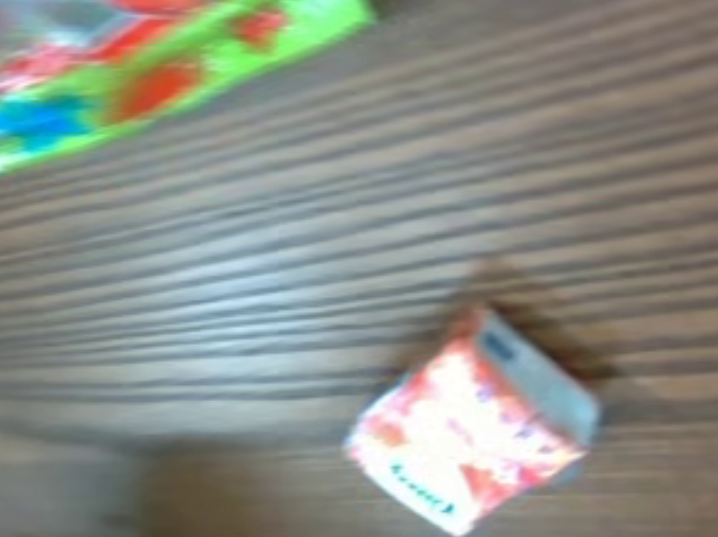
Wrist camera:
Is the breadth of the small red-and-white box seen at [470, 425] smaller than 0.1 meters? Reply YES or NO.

YES

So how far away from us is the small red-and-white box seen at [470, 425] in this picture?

The small red-and-white box seen at [470, 425] appears at a camera distance of 9.9 inches.

